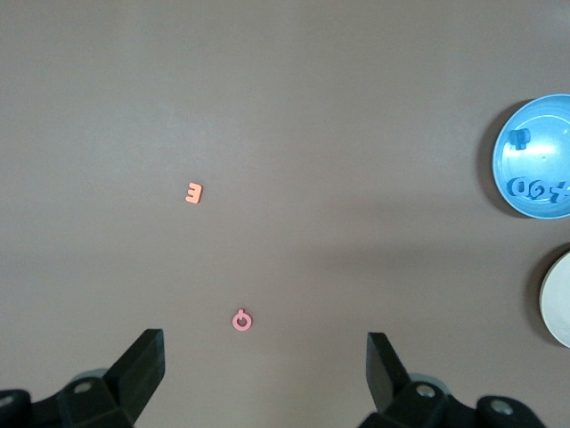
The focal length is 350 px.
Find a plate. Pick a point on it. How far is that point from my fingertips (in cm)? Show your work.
Where the fingertips would meet: pixel (266, 348), depth: about 16.4 cm
Plate: pixel (531, 155), depth: about 57.0 cm
Forward = object depth - fingertip depth = 57.0 - 16.4 = 40.6 cm
Right of the fingertips: about 41.6 cm
Down from the fingertips: about -16.6 cm
Distance = sqrt(forward^2 + right^2 + down^2) = sqrt(40.6^2 + 41.6^2 + (-16.6)^2) = 60.5 cm
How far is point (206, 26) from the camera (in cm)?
54.7
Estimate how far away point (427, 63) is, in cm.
55.5
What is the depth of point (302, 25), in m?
0.55
